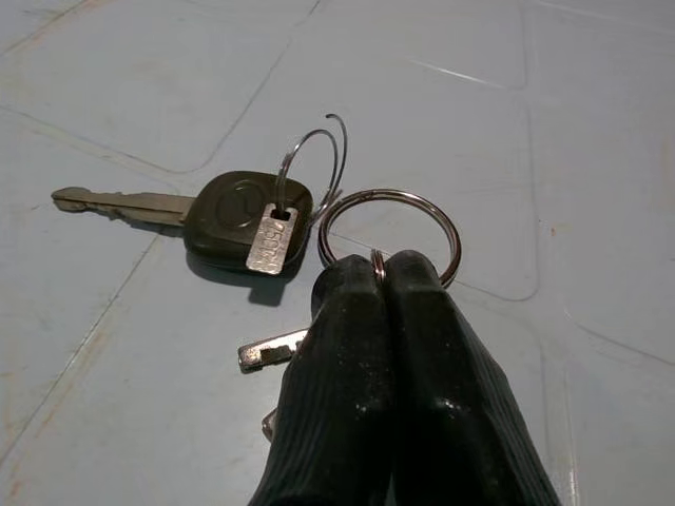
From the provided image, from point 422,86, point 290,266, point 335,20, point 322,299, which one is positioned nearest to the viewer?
point 322,299

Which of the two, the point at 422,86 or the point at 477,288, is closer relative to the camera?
the point at 477,288

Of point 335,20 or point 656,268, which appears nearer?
point 656,268

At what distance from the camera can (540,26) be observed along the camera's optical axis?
225 mm

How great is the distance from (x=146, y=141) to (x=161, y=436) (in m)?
0.10

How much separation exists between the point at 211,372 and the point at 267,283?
26 millimetres

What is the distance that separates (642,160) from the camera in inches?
6.27

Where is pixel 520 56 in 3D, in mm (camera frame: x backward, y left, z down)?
(-203, -88, -91)

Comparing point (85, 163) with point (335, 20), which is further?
point (335, 20)

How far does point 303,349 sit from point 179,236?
0.204 feet

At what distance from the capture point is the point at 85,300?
0.10 m

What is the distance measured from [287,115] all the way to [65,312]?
9.7 cm

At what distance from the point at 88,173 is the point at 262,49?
0.10 meters

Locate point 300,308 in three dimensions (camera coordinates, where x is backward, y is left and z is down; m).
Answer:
(-0.107, 0.009, 0.015)

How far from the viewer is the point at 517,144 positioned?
158 mm

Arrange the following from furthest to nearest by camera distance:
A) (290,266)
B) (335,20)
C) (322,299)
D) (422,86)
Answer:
(335,20), (422,86), (290,266), (322,299)

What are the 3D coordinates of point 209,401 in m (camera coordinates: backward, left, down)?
(-0.092, 0.027, 0.033)

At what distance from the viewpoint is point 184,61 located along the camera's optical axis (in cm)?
17.6

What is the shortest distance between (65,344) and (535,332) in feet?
0.38

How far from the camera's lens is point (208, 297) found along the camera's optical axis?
0.353 feet

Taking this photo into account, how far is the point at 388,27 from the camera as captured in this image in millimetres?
209

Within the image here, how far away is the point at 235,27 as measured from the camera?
0.646 feet

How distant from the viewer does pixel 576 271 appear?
12.3 cm
